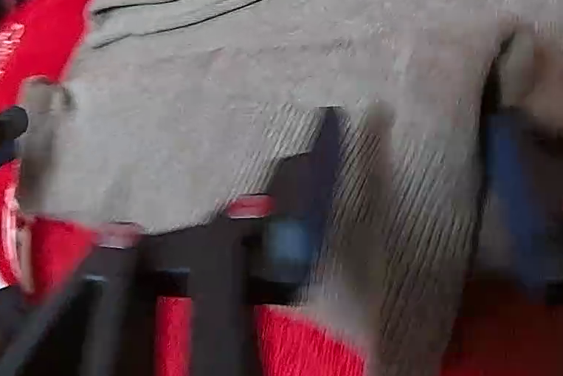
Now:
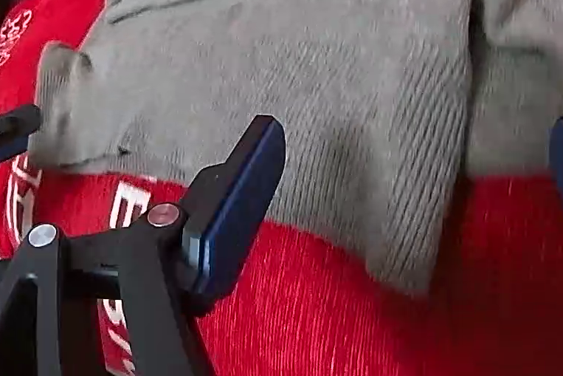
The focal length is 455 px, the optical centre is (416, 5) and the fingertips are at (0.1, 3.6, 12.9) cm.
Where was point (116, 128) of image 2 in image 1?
[100, 177]
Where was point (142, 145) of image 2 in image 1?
[128, 202]
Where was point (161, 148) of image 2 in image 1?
[147, 207]
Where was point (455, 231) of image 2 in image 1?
[463, 341]
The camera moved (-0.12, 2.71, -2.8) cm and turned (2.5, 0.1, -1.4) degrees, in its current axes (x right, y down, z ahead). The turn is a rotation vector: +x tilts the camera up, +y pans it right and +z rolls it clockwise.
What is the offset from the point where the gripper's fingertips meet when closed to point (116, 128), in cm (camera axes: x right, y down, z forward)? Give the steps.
Same point in image 1: (100, 177)
Lens distortion: too large to triangulate
Depth ≈ 21.9 cm
Right of the camera ≈ -17.7 cm
Down from the camera ≈ 7.3 cm
Offset = (right, down, depth) − fingertips = (-17.7, 7.3, 21.9) − (0.1, 3.6, 12.9) = (-17.8, 3.7, 9.0) cm
Would the fingertips close on that exact spot? no
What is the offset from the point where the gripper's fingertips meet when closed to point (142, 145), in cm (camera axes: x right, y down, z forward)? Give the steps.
Same point in image 1: (128, 202)
Lens distortion: too large to triangulate
Depth ≈ 20.5 cm
Right of the camera ≈ -14.8 cm
Down from the camera ≈ 7.6 cm
Offset = (right, down, depth) − fingertips = (-14.8, 7.6, 20.5) − (0.1, 3.6, 12.9) = (-14.9, 4.0, 7.6) cm
Would the fingertips close on that exact spot? no
